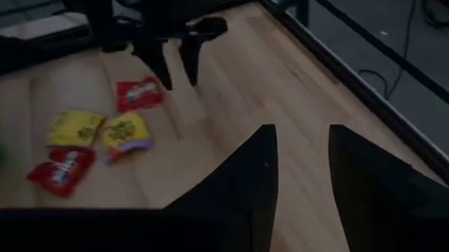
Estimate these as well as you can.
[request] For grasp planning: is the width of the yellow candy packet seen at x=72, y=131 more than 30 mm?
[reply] yes
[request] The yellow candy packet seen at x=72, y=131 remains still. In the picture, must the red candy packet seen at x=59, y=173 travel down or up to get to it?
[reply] up
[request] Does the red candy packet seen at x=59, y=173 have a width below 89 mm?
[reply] yes
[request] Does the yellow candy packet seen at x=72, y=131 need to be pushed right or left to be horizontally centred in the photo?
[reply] right
